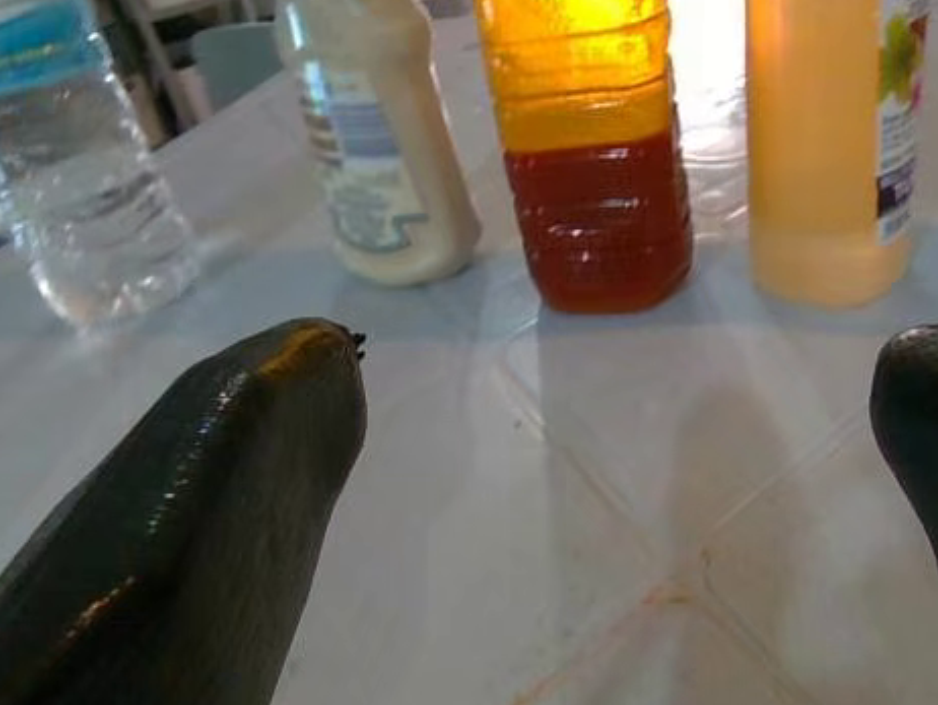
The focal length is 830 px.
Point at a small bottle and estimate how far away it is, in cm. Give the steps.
Location: (352, 31)
Edge pixels: (303, 97), (432, 66)
Apparent size = √((432 − 303)² + (97 − 66)²) = 133 px
Physical size ≈ 4.5 cm
Depth = focal length × physical size ÷ apparent size = 830 × 4.5 ÷ 133 = 28.1 cm
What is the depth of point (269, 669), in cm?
7.6
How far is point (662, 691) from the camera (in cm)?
16.3
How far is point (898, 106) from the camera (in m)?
0.230
